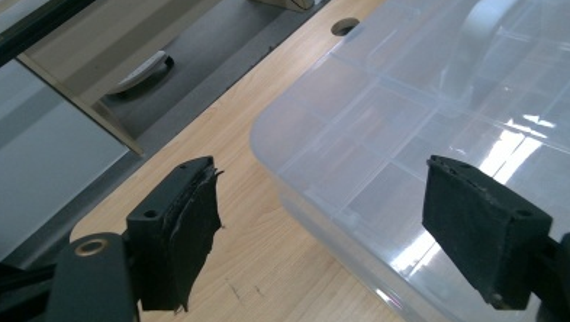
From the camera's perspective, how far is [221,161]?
0.457m

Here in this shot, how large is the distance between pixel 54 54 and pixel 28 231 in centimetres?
78.2

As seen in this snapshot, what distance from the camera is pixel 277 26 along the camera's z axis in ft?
5.906

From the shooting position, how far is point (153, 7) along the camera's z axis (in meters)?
1.314

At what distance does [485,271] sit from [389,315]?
23.3 centimetres

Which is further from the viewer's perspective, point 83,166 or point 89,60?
point 83,166

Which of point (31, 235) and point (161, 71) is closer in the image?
point (31, 235)

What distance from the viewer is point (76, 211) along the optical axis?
1457 millimetres

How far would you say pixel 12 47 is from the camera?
834 mm

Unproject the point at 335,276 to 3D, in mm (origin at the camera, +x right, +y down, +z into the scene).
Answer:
(51, 114, 312)

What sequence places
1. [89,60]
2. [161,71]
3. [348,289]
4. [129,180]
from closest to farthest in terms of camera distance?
[348,289] → [129,180] → [89,60] → [161,71]

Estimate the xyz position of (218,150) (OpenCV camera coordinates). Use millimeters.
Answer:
(-99, -16, 473)

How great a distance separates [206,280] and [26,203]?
4.559 ft

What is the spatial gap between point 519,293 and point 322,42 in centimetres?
51.8

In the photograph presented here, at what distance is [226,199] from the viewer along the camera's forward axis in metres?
0.415

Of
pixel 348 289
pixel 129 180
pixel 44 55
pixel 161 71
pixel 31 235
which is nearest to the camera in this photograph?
pixel 348 289

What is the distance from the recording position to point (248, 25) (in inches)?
75.82

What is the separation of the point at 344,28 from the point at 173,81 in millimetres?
1543

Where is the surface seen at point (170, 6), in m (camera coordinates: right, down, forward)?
(-0.496, -0.670, 1.355)

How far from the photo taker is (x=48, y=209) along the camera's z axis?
1.393m

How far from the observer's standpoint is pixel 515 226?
0.067 m

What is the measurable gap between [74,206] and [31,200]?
0.532ft
